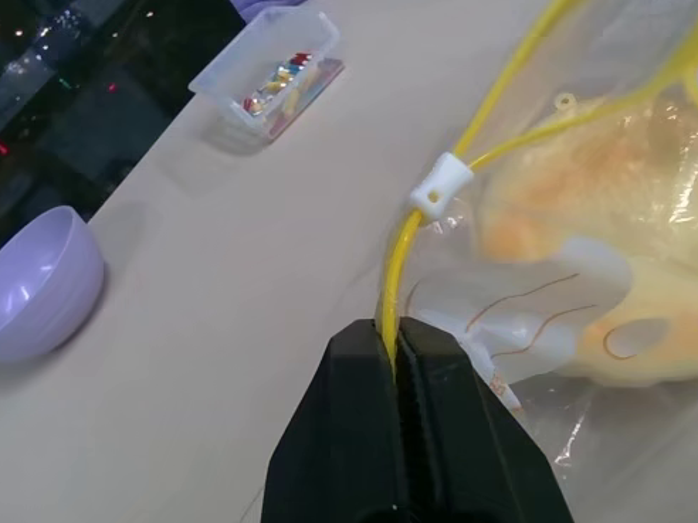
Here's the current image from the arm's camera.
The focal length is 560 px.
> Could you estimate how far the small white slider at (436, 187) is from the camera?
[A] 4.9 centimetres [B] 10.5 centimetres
[B] 10.5 centimetres
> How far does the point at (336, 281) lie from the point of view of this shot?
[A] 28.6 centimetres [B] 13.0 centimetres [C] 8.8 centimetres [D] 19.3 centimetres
[A] 28.6 centimetres
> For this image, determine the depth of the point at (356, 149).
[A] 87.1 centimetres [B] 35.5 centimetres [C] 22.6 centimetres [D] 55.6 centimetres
[B] 35.5 centimetres
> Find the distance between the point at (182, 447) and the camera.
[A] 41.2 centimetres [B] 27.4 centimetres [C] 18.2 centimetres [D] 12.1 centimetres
[B] 27.4 centimetres
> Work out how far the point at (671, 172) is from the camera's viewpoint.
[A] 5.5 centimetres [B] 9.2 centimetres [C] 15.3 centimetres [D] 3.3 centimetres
[C] 15.3 centimetres
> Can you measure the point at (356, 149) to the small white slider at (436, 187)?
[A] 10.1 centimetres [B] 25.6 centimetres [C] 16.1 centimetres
[B] 25.6 centimetres
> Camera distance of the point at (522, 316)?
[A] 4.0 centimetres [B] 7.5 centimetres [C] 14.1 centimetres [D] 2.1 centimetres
[C] 14.1 centimetres
